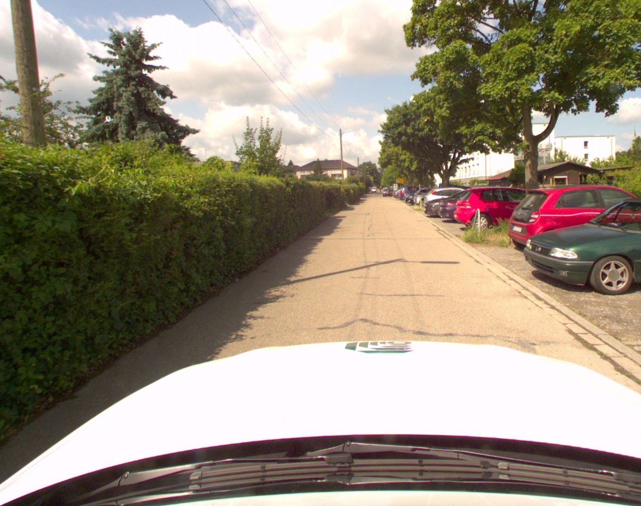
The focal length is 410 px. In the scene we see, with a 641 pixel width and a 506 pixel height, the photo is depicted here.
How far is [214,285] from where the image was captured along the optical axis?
6.42 meters

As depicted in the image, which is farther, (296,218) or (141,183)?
(296,218)

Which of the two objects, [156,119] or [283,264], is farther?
[156,119]

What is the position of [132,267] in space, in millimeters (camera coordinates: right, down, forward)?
(-1891, 118, 4536)

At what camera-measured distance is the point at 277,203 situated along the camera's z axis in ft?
35.5

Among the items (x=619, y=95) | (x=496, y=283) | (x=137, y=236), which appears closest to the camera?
(x=137, y=236)

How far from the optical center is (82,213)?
379 centimetres

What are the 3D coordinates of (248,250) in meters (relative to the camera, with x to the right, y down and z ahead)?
(-1.29, -0.08, 7.91)

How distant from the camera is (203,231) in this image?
599 cm

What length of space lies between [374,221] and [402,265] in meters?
10.1

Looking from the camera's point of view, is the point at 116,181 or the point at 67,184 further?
the point at 116,181

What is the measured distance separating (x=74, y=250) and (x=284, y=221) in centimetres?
809

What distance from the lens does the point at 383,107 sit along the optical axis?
88.5 ft

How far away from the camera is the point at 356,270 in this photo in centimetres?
764

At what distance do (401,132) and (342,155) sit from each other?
1790 cm

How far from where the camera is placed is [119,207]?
418 centimetres

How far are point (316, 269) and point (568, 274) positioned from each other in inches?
168

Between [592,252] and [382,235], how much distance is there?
766 cm

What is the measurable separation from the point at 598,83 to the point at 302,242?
8.09 meters

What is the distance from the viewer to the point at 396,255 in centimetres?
902

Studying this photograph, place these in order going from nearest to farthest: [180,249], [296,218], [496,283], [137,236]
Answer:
1. [137,236]
2. [180,249]
3. [496,283]
4. [296,218]

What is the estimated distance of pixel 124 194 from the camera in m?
4.20

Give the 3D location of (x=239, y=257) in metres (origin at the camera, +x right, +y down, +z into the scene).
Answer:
(-1.42, 0.05, 7.83)
